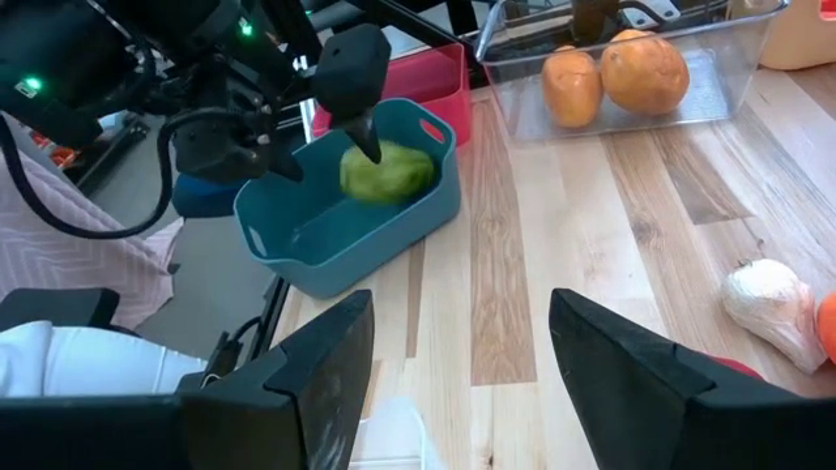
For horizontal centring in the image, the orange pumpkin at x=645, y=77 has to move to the left.
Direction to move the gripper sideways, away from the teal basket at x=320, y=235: right.
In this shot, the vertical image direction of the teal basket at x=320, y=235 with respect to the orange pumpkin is down.
